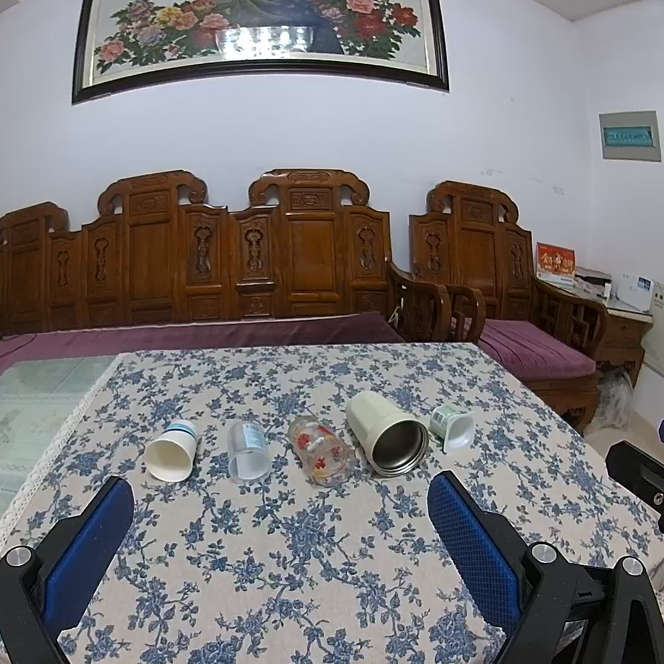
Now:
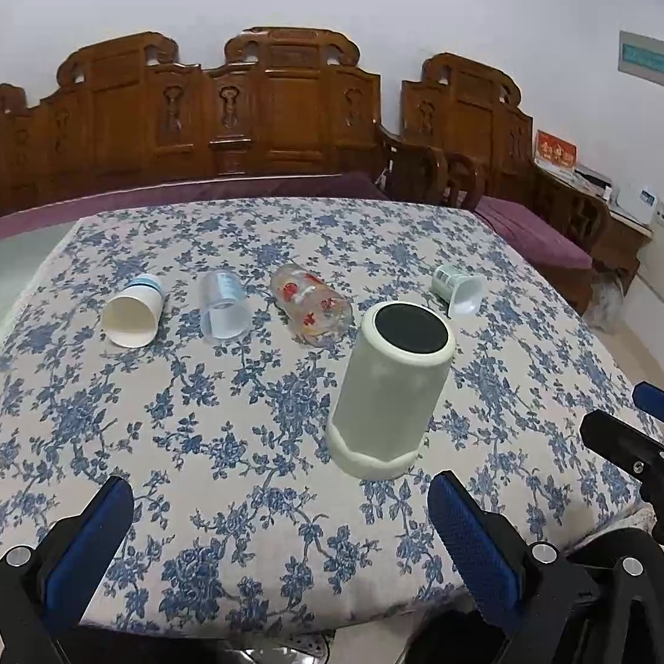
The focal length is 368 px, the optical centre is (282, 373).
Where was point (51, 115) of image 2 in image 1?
[92, 242]
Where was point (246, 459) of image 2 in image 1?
[263, 577]
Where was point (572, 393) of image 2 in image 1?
[559, 503]
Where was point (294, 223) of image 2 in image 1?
[311, 372]
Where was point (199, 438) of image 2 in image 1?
[225, 559]
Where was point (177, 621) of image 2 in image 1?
out of view
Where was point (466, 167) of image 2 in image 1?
[469, 298]
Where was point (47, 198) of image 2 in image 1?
[85, 323]
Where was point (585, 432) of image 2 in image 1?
moved
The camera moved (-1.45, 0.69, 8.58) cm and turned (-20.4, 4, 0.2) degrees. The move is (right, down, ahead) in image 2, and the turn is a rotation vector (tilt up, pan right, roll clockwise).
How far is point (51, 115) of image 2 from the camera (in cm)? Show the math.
Same point in image 1: (92, 242)
Lens distortion: too large to triangulate
Depth by eye ≈ 102.2 cm
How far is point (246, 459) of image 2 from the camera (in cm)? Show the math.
Same point in image 1: (263, 577)
Lens distortion: too large to triangulate
Depth by eye ≈ 31.7 cm
